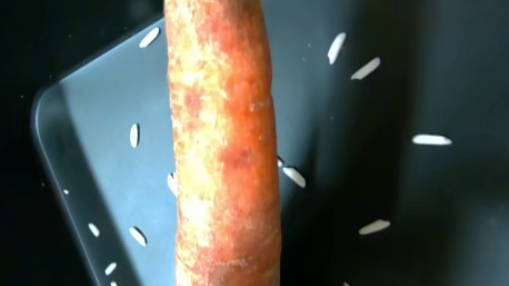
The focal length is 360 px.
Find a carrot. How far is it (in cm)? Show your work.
Position in the image: (227, 175)
Edges: (178, 186), (278, 182)
Apparent size = √((278 - 178)² + (186 - 182)²) = 100 px
Real size ≈ 2.0 cm
Depth = focal length × real size / apparent size = 360 × 2.0 / 100 = 7.2 cm
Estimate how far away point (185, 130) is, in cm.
6.7
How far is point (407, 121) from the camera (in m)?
0.080
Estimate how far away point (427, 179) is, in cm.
8.0
